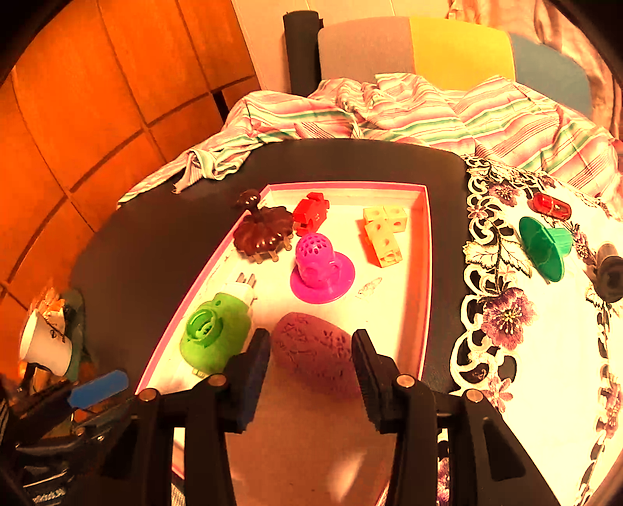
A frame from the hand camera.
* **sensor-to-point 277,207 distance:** 23.3 cm
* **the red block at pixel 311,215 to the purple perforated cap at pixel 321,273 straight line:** 7.8 cm
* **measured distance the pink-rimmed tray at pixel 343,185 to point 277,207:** 7.6 cm
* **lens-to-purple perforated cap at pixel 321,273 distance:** 18.2 cm
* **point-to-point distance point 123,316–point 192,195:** 26.3 cm
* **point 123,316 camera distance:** 25.0 cm
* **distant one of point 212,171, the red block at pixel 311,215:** point 212,171
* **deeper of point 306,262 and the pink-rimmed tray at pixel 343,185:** the pink-rimmed tray at pixel 343,185
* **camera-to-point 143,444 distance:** 4.0 cm
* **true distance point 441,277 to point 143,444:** 22.0 cm
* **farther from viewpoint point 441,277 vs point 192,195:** point 192,195
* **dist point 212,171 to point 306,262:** 36.5 cm
